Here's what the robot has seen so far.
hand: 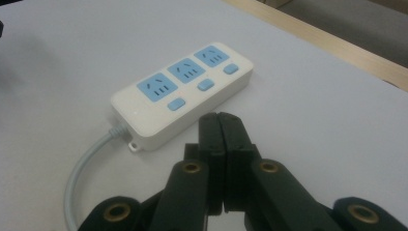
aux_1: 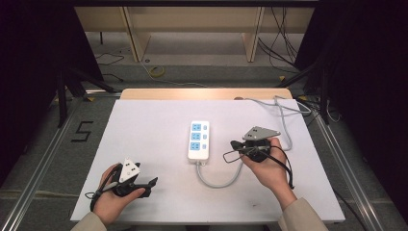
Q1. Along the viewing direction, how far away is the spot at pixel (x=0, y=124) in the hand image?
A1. 237 mm

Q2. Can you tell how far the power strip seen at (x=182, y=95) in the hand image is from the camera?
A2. 241 mm

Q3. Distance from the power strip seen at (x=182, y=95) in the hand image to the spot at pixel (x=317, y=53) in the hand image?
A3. 239 mm

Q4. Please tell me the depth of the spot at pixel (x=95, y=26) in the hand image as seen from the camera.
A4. 361 mm

